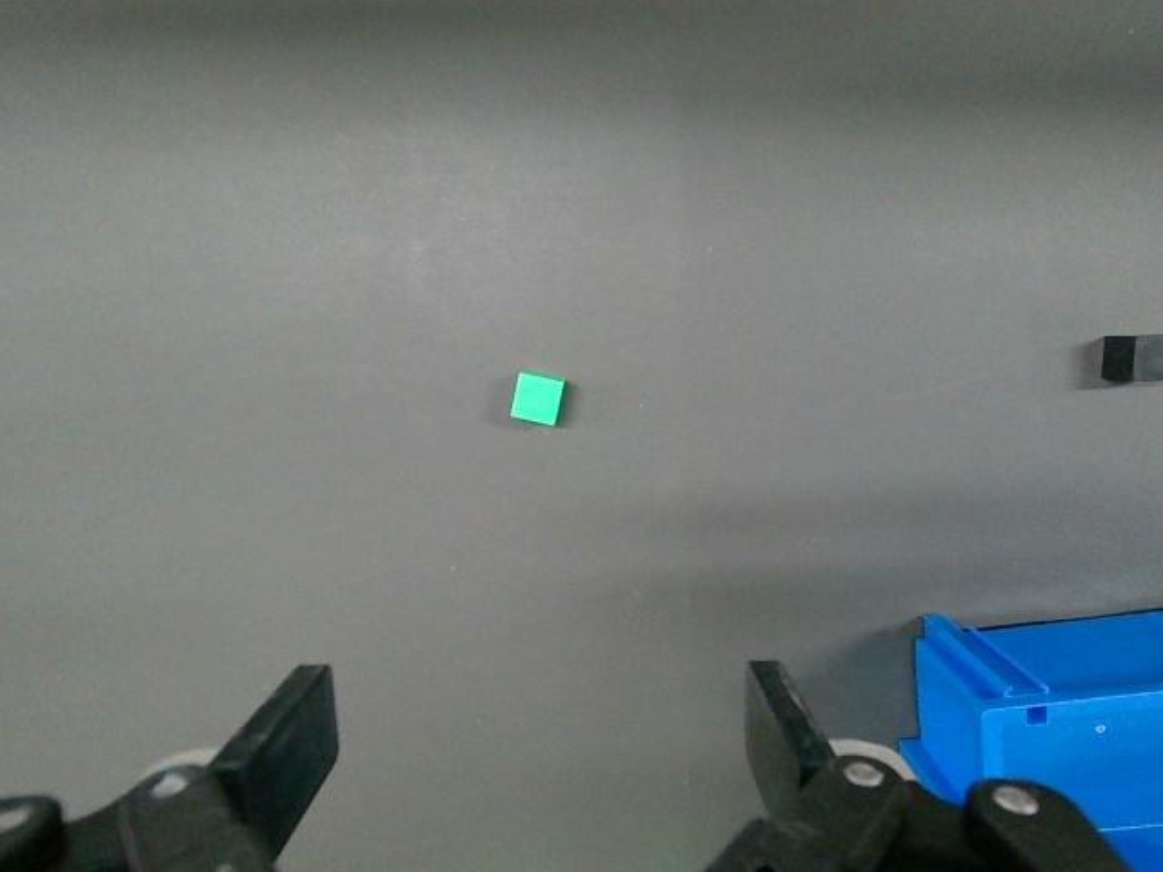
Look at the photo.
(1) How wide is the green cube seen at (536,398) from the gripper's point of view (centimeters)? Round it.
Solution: The green cube seen at (536,398): about 4 centimetres.
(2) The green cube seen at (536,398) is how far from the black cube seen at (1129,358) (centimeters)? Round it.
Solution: Best guess: 46 centimetres.
